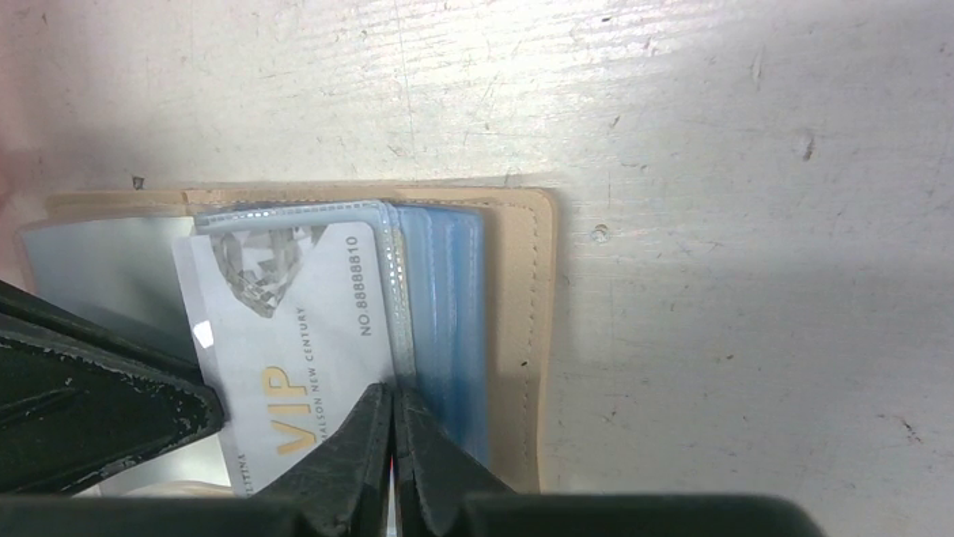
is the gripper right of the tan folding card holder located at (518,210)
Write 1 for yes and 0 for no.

0

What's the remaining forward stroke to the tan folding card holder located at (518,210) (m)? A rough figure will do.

0.02

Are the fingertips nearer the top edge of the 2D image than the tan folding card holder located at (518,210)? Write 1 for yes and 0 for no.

0

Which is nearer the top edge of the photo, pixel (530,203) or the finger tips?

pixel (530,203)

